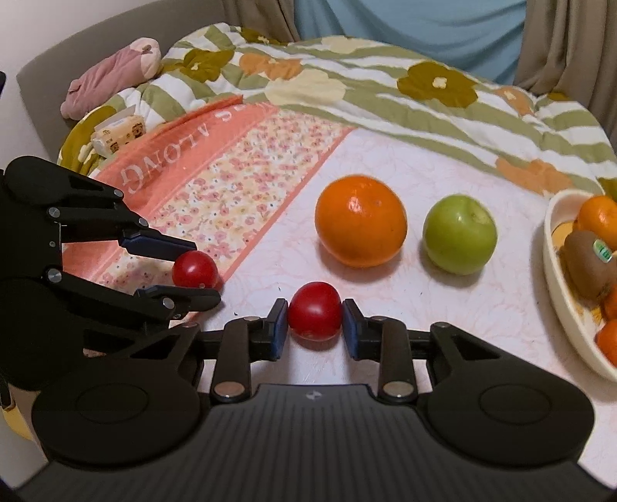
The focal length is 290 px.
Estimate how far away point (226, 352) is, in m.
0.075
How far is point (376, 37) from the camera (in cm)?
115.4
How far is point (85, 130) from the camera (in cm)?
60.4
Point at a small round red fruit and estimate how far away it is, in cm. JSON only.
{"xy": [313, 314], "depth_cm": 13.4}
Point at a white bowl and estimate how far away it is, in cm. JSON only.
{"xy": [555, 279], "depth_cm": 14.2}
